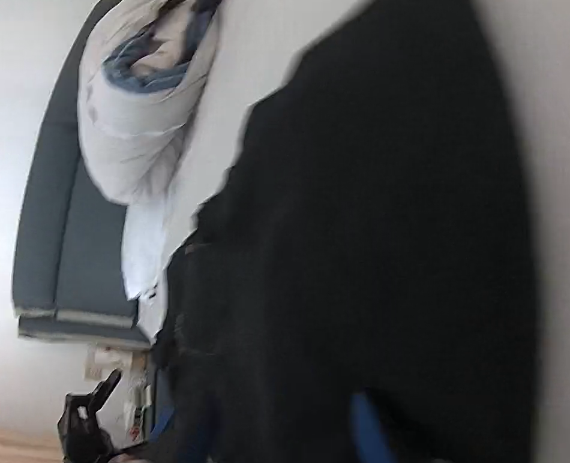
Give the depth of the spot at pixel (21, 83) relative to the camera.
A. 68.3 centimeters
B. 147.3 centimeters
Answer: B. 147.3 centimeters
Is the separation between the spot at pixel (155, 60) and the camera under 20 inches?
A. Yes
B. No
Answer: B. No
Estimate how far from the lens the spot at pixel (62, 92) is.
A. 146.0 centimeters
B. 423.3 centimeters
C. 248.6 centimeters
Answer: A. 146.0 centimeters
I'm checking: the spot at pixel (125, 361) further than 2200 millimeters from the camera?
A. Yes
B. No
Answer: B. No
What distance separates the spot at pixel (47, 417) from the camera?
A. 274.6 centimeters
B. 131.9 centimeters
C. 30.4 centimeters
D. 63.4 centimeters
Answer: B. 131.9 centimeters
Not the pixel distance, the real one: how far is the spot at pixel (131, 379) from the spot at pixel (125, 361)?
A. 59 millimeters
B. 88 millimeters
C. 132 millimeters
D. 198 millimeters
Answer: B. 88 millimeters
